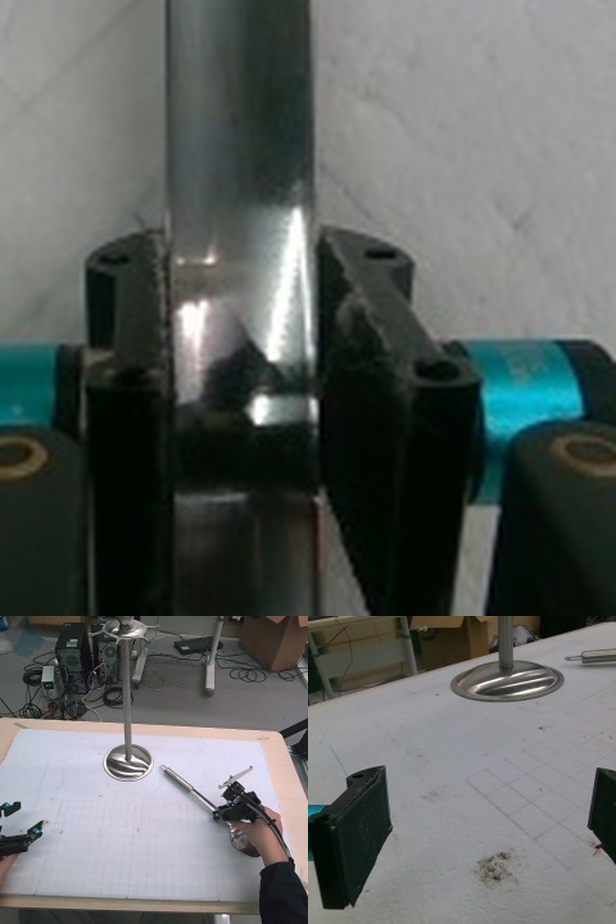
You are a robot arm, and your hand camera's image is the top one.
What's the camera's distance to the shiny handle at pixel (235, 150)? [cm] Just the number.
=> 9
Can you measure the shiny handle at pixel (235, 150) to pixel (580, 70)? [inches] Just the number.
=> 2
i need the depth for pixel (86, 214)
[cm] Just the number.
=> 11
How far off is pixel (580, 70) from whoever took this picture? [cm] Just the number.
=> 12
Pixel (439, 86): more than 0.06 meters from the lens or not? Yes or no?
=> Yes
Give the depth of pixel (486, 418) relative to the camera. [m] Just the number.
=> 0.08
